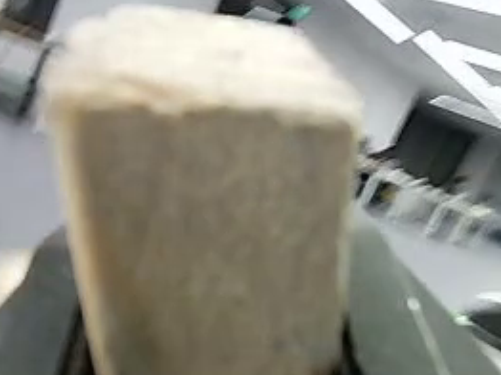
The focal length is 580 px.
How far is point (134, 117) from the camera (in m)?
0.050
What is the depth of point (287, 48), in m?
0.061
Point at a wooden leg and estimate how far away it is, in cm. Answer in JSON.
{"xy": [209, 132], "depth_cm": 5.1}
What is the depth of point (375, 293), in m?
0.065
